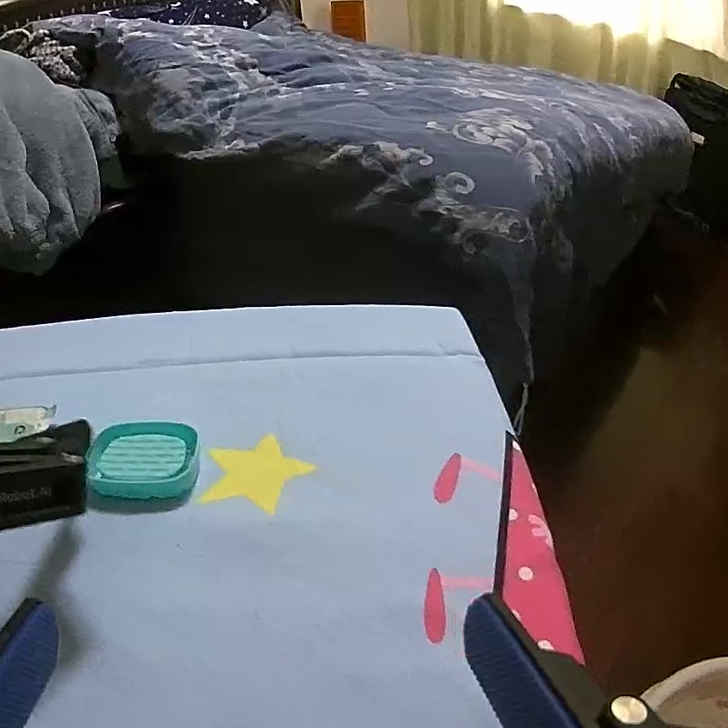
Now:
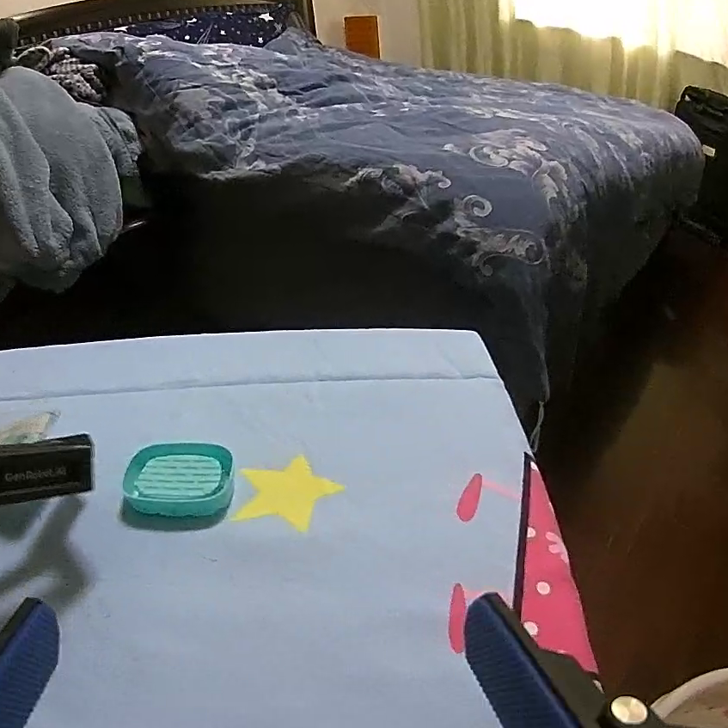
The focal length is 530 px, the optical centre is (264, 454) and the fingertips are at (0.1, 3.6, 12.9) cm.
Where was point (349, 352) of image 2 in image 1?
[326, 329]
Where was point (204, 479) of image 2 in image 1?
[169, 459]
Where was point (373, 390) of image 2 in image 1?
[351, 368]
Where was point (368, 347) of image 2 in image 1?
[346, 324]
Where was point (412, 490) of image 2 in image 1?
[390, 471]
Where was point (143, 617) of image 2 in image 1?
[114, 609]
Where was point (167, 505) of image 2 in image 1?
[130, 487]
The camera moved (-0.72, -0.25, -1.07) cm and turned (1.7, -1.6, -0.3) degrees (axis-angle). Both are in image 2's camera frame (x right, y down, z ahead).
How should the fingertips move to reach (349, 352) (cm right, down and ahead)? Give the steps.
In image 1: (326, 329)
Lens distortion: small
Corrected for the turn = (326, 329) rotated by (-1.7, 1.6, 0.3) degrees = (341, 345)
Shift in x = 341 - 349 = -8 px, too small to triangulate
Depth: about 33.2 cm
Right of the camera = (x - centre x) * depth / focal length = (349 - 264) * 33.2 / 530 = 5.3 cm
Down from the camera = (y - centre y) * depth / focal length = (352 - 454) * 33.2 / 530 = -6.4 cm
Offset = (right, down, depth) - fingertips = (5.3, -6.4, 33.2) - (0.1, 3.6, 12.9) = (5.2, -10.0, 20.3) cm
If I closed now, would that point be between the fingertips? no
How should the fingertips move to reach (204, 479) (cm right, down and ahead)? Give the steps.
In image 1: (169, 459)
Lens distortion: too large to triangulate
Depth: about 25.1 cm
Right of the camera = (x - centre x) * depth / focal length = (204 - 264) * 25.1 / 530 = -2.8 cm
Down from the camera = (y - centre y) * depth / focal length = (479 - 454) * 25.1 / 530 = 1.2 cm
Offset = (right, down, depth) - fingertips = (-2.8, 1.2, 25.1) - (0.1, 3.6, 12.9) = (-2.9, -2.4, 12.2) cm
If I closed now, would that point be between the fingertips? no
